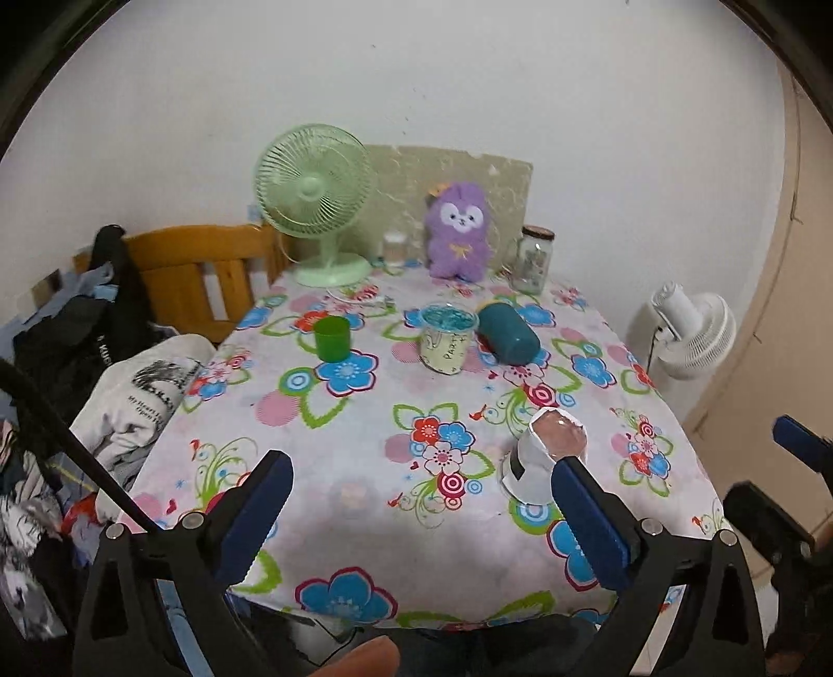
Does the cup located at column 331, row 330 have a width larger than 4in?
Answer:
no
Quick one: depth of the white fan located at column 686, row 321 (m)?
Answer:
roughly 0.644m
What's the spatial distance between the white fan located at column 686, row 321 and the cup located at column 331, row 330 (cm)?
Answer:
roughly 88.2cm
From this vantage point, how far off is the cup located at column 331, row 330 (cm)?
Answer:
roughly 44.6cm
